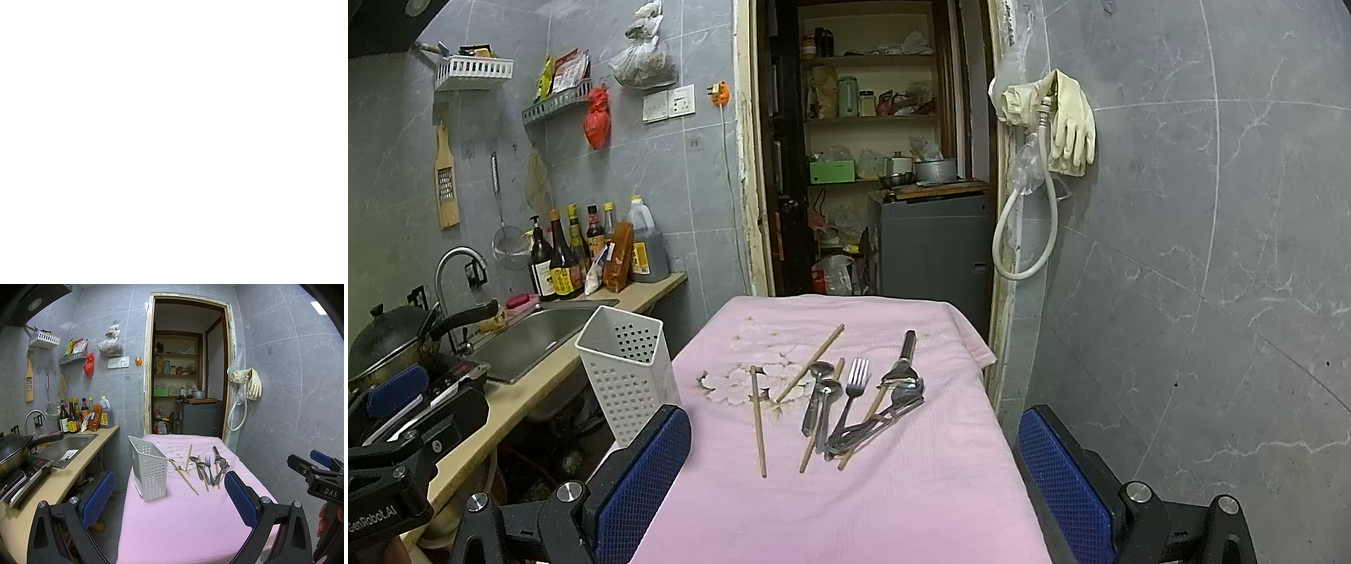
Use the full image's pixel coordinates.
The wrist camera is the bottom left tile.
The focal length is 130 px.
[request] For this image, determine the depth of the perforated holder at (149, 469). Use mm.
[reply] 312
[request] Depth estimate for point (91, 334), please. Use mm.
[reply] 737
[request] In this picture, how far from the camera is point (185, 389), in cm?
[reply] 221
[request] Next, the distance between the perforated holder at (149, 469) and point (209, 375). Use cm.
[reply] 200
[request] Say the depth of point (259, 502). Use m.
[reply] 0.06
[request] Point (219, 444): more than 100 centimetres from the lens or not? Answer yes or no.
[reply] no
